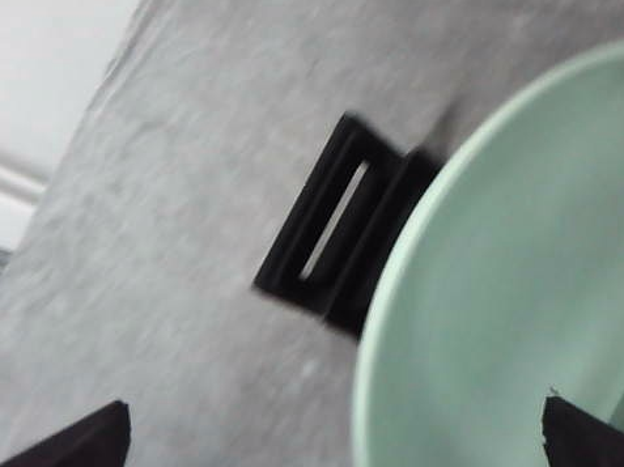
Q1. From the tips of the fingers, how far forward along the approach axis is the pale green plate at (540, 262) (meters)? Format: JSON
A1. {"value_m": 0.090}

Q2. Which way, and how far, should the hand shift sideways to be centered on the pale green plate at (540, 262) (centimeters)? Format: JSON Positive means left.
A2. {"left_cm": -7.1}

